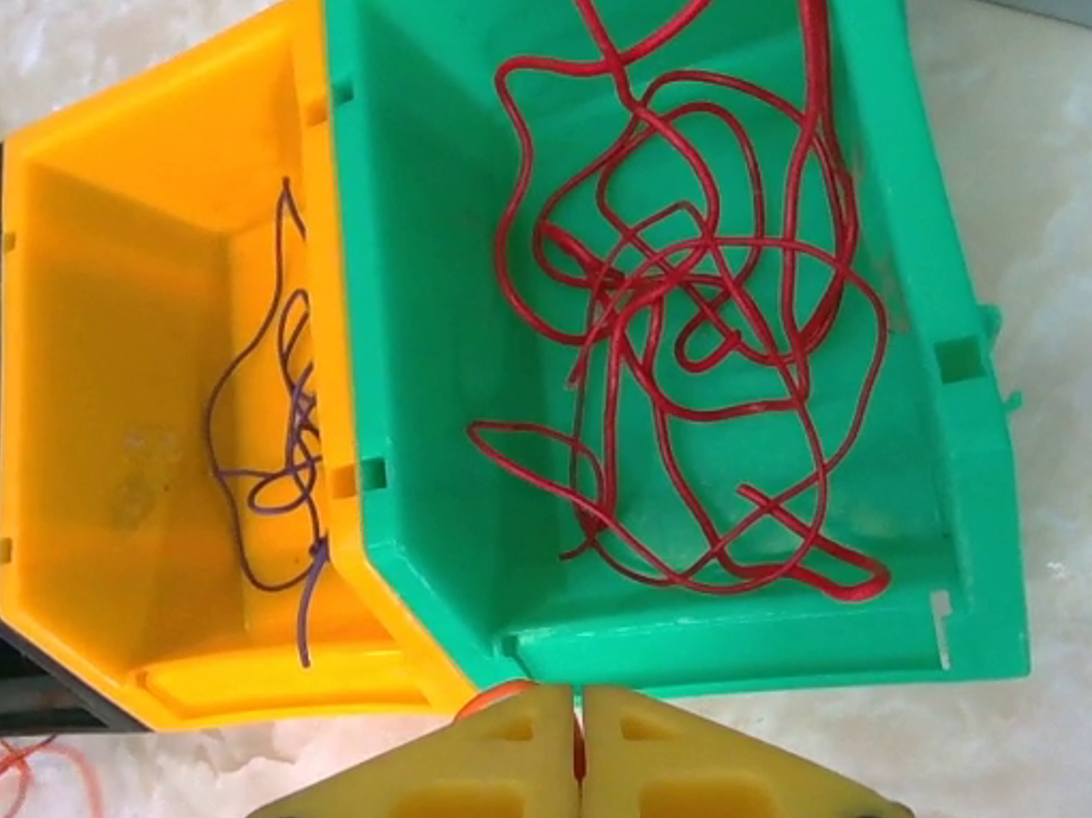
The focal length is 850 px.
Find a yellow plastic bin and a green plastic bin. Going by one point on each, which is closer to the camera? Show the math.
Yellow plastic bin: pixel (144, 189), depth ≈ 26.8 cm
Green plastic bin: pixel (429, 7), depth ≈ 20.2 cm
Compare the depths: 20.2 < 26.8
Closer to the camera: green plastic bin
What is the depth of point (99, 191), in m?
0.262
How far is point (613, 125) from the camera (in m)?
0.247
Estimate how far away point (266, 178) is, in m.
0.272
